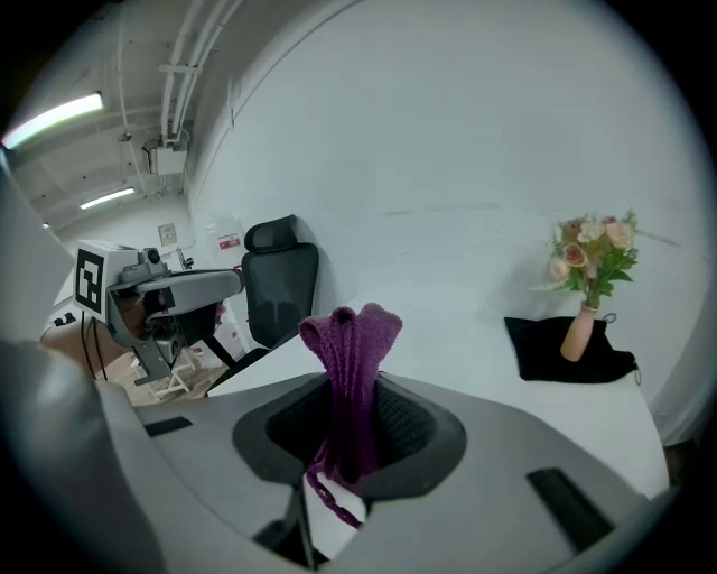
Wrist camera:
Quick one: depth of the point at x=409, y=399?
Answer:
Approx. 0.070 metres
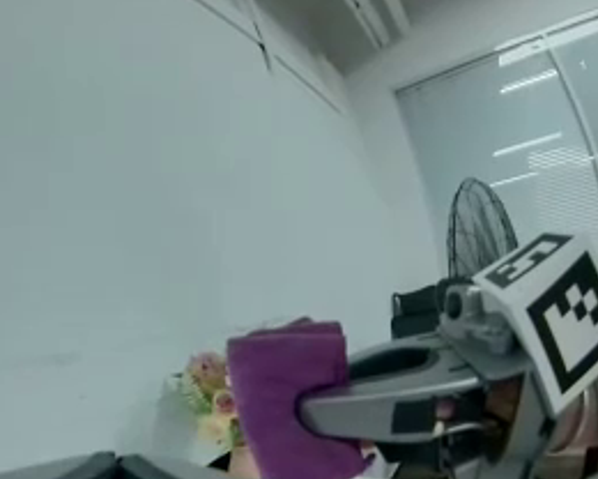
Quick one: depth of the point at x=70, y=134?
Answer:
Approx. 0.509 metres
